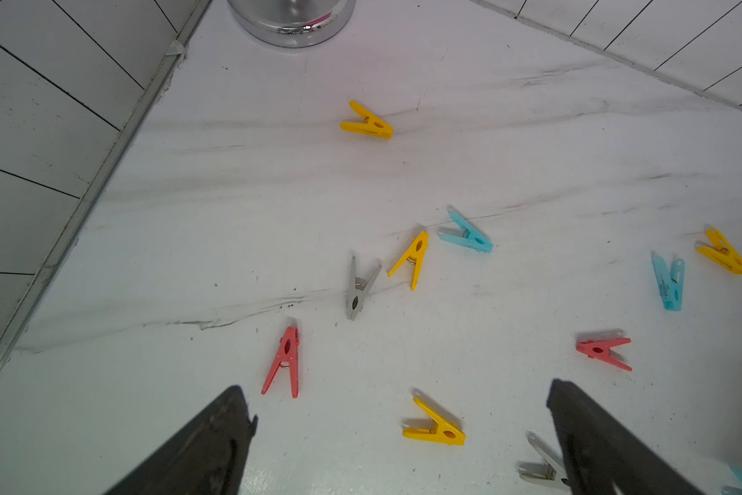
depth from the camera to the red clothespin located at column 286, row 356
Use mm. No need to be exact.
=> roughly 275mm
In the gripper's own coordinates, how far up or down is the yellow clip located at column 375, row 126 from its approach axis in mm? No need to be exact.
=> up by 22mm
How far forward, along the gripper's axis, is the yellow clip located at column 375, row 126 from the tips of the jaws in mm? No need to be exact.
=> roughly 278mm
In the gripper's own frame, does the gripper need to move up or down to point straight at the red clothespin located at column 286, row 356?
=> down
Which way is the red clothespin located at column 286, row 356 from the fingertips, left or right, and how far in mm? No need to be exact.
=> left by 91mm
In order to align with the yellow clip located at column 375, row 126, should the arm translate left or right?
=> left
